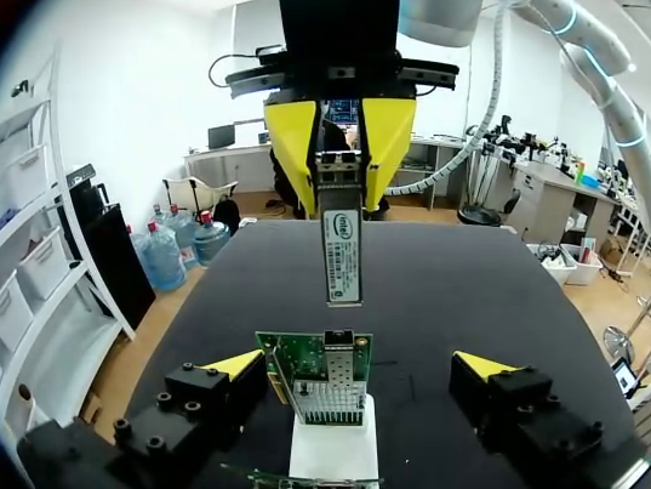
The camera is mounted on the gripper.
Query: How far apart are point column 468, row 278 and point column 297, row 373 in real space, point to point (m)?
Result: They're about 0.36 m apart.
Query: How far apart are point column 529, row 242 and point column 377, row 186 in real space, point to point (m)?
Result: They're about 1.99 m apart.
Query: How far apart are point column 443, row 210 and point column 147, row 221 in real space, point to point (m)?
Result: They're about 2.95 m apart.
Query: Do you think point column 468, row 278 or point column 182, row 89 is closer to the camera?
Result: Point column 468, row 278, by the look of it.
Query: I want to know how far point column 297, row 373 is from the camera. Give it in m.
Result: Depth: 0.15 m.
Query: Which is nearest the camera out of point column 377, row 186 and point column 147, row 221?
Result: The closer one is point column 377, row 186.
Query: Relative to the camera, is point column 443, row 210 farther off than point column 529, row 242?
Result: Yes.
